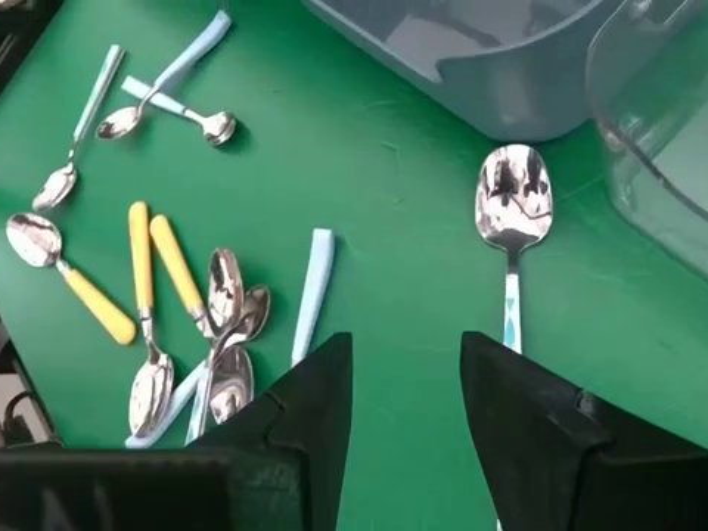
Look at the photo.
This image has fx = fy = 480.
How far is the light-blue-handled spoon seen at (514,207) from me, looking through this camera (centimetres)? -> 25.6cm.
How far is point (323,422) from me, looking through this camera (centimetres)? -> 6.8cm.
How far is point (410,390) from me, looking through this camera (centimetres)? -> 27.5cm.
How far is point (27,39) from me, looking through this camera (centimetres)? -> 53.9cm.
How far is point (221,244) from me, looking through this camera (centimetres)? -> 35.9cm.
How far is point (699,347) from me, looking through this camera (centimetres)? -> 22.1cm.
